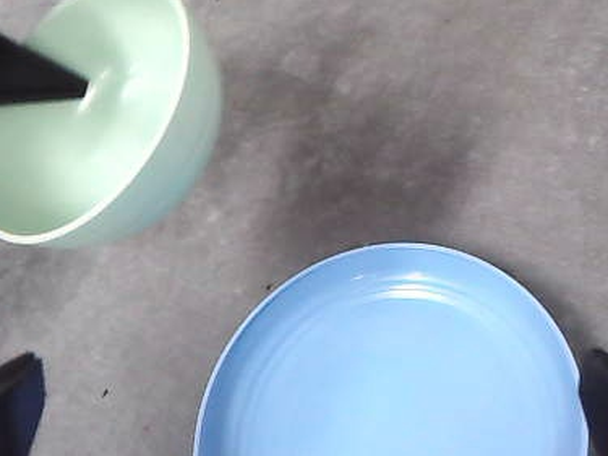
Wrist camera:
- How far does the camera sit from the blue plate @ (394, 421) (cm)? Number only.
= 38.2
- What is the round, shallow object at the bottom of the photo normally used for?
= Serving or holding food
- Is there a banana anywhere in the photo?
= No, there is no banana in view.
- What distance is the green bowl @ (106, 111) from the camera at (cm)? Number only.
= 40.5
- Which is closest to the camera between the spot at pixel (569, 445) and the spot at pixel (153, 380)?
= spot at pixel (569, 445)
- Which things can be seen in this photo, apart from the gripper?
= A green bowl, a blue plate and a grey surface
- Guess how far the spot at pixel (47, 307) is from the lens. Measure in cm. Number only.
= 52.8
